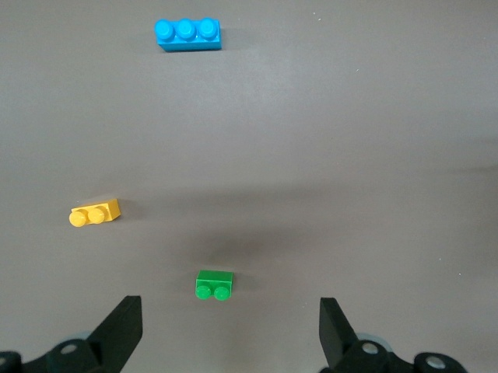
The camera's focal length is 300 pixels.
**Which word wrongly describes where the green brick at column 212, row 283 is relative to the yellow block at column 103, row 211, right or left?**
left

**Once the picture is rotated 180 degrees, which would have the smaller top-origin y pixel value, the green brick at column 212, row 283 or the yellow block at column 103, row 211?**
the green brick

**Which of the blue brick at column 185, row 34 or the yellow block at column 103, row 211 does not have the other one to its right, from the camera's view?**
the blue brick

